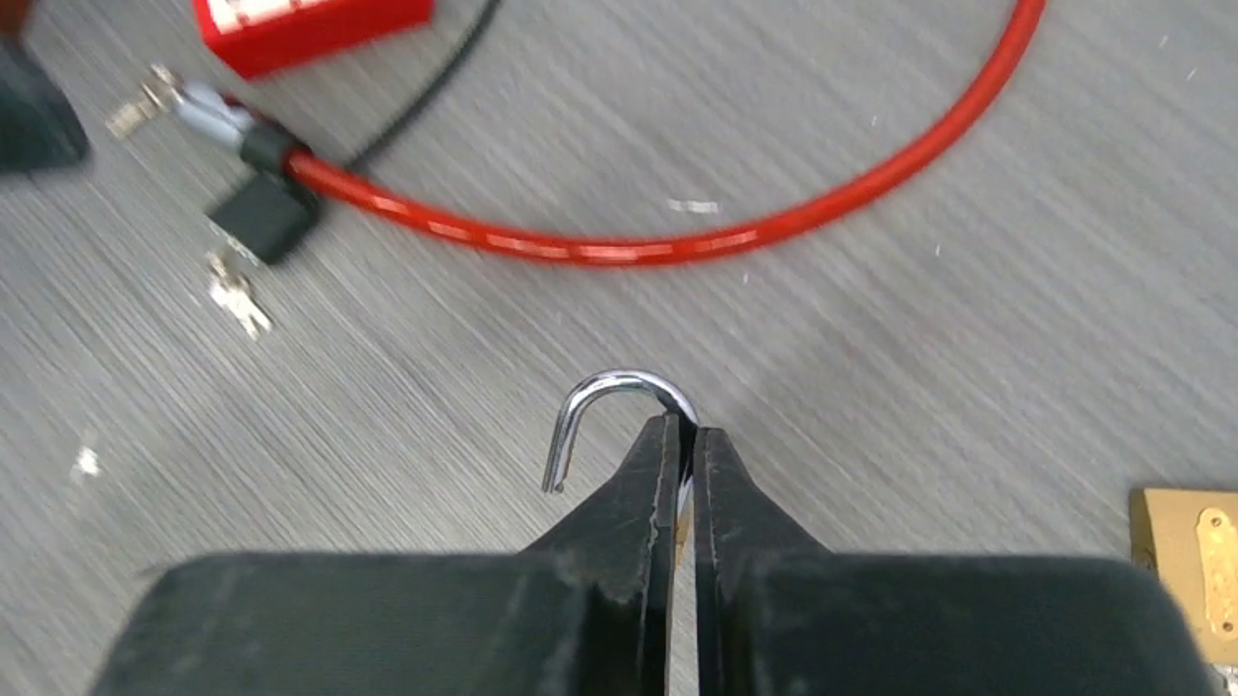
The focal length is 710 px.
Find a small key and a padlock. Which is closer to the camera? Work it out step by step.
Small key: pixel (157, 101), depth ~ 34.7 cm
Padlock: pixel (1207, 542), depth ~ 28.1 cm
Depths: 28.1 < 34.7
Closer: padlock
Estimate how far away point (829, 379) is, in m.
0.314
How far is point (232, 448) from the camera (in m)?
0.312
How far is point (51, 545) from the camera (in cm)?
30.5
